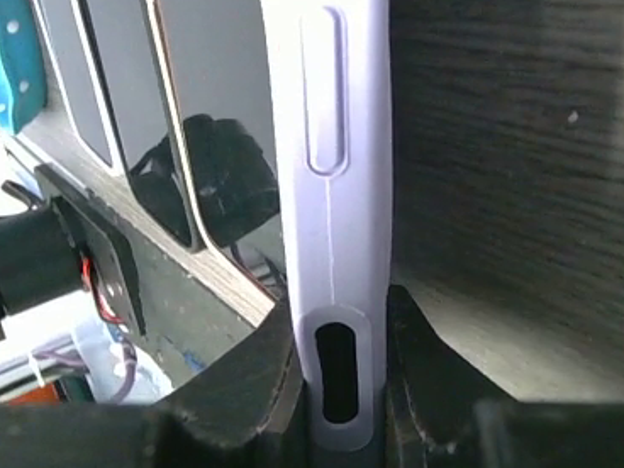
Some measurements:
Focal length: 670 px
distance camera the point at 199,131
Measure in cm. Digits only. 20.5
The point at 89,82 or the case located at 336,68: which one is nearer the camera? case located at 336,68
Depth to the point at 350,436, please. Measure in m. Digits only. 0.093
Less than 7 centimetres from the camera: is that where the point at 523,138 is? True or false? False.
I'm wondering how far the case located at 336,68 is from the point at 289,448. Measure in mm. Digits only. 41
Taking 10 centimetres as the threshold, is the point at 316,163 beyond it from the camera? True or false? False.
